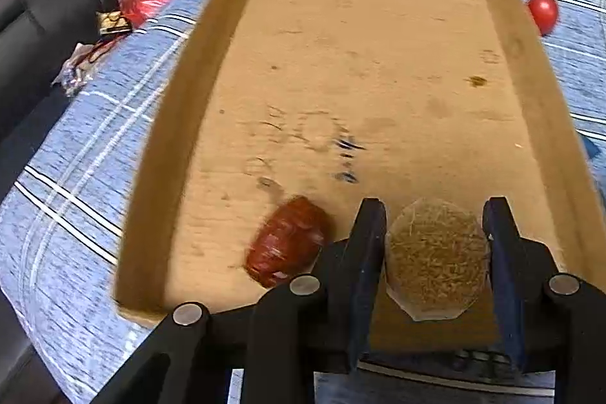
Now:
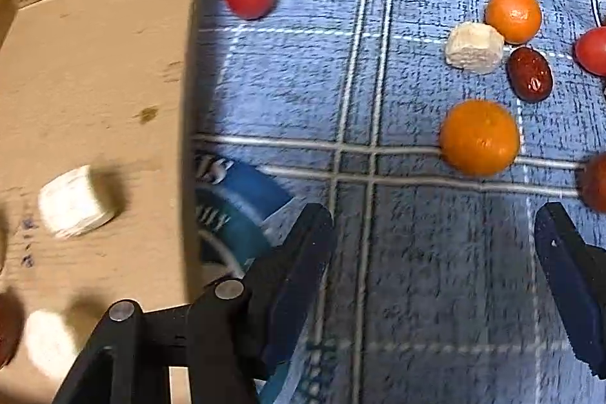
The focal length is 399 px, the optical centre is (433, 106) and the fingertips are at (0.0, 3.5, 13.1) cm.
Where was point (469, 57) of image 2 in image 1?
out of view
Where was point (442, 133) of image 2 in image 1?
out of view
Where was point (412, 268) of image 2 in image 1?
out of view
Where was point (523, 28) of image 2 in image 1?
out of view
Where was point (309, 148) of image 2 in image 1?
[605, 124]
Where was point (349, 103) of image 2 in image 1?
out of view
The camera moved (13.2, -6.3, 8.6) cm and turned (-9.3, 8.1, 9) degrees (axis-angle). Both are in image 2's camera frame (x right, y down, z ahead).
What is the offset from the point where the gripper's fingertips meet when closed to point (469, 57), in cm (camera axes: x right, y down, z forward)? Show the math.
In image 1: out of view, so can't triangulate
Depth by eye ≈ 19.6 cm
Right of the camera = (x - centre x) * depth / focal length = (469 - 433) * 19.6 / 399 = 1.8 cm
Down from the camera = (y - centre y) * depth / focal length = (57 - 106) * 19.6 / 399 = -2.4 cm
Offset = (right, down, depth) - fingertips = (1.8, -2.4, 19.6) - (0.0, 3.5, 13.1) = (1.8, -5.9, 6.5) cm
Is that point where the fingertips would close? no
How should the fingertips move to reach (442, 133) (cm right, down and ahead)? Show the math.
In image 1: out of view, so can't triangulate
Depth by eye ≈ 17.1 cm
Right of the camera = (x - centre x) * depth / focal length = (442 - 433) * 17.1 / 399 = 0.4 cm
Down from the camera = (y - centre y) * depth / focal length = (133 - 106) * 17.1 / 399 = 1.2 cm
Offset = (right, down, depth) - fingertips = (0.4, 1.2, 17.1) - (0.0, 3.5, 13.1) = (0.4, -2.3, 4.0) cm
Is that point where the fingertips would close? no
